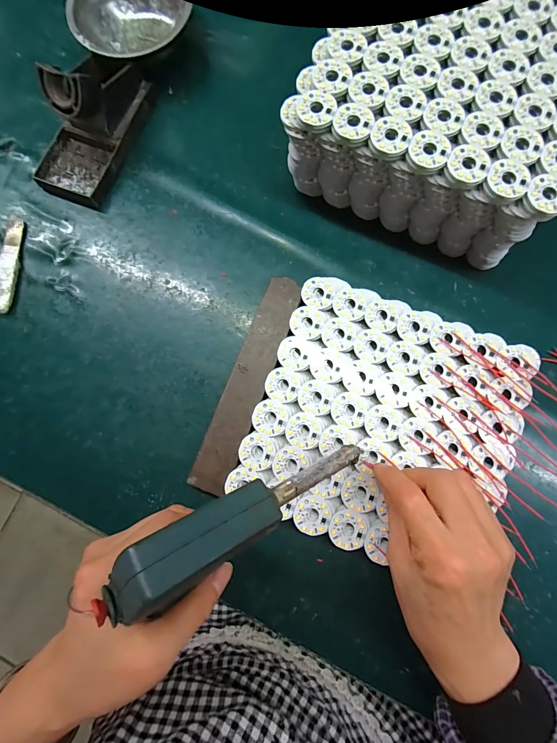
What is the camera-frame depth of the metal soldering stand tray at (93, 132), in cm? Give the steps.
Opposite edges: (92, 56), (92, 209)
Physical span across the view ≈ 15.2 cm
Span in pixels = 209 - 56 = 153 px
Focal length ≈ 330 px
Depth = focal length * physical span / span in pixels = 330 * 15.2 / 153 = 32.8 cm
